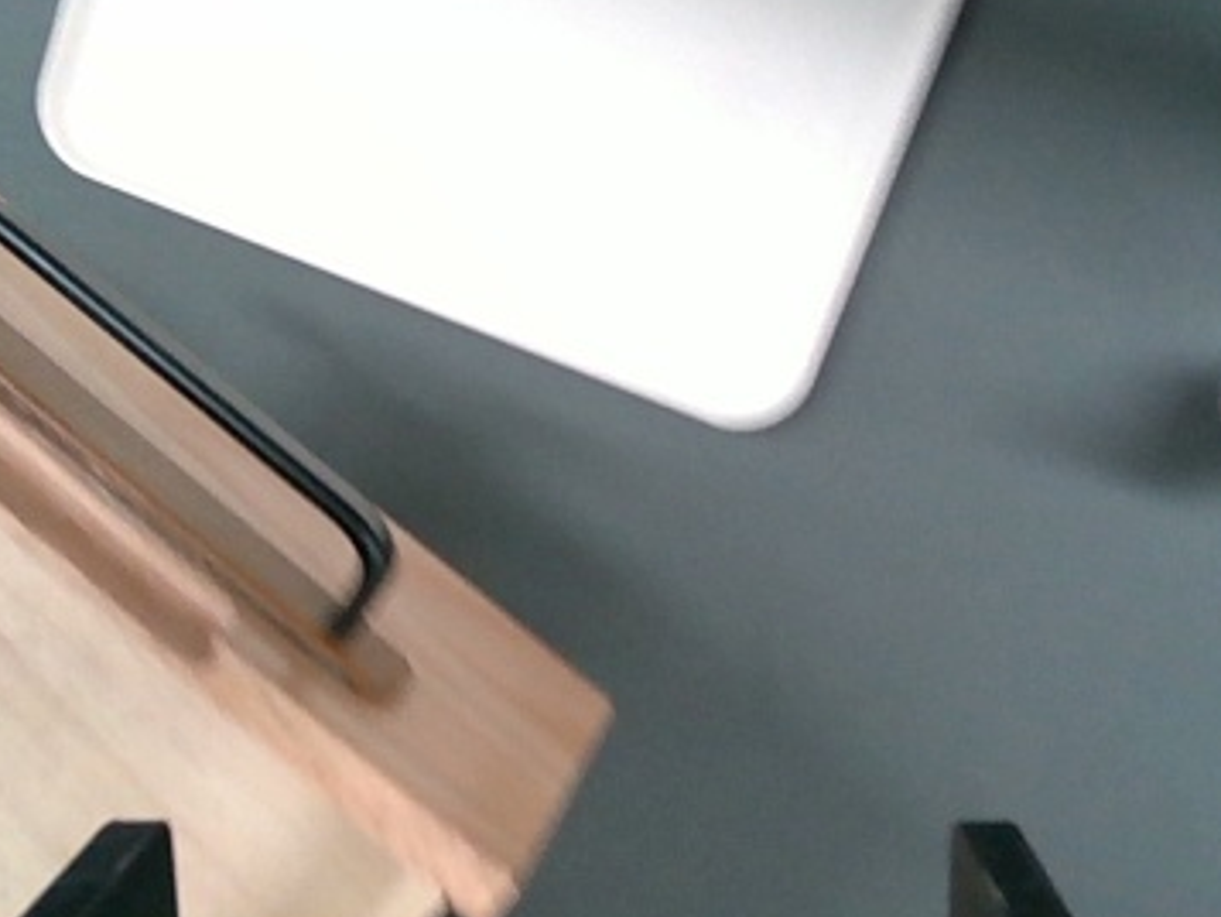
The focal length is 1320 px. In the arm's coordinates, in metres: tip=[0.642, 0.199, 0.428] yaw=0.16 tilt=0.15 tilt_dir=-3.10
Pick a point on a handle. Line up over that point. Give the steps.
Handle: pixel (309, 477)
Where the gripper would land: (760, 402)
Offset right in the image ≈ -0.107 m
Offset up in the image ≈ 0.010 m (measured in the arm's xy plane; from this camera angle, the point appears below the landing spot)
Image right, in the arm's axes = (cos(yaw), sin(yaw)) = (cos(0.16), sin(0.16)) = (0.987, 0.159)
Image up, in the arm's axes = (-sin(yaw), cos(yaw)) = (-0.159, 0.987)
Move = offset right × image right + offset up × image up = -0.107 × (0.987, 0.159) + 0.010 × (-0.159, 0.987) = (-0.107, -0.007) m
Target = tip + move = (0.642, 0.199) + (-0.107, -0.007) = (0.535, 0.192) m
Distance to move = √((-0.107)² + (-0.007)²) = 0.107 m
Lined up before moving (within 0.02 m)? 0.107 ≥ 0.02, so no
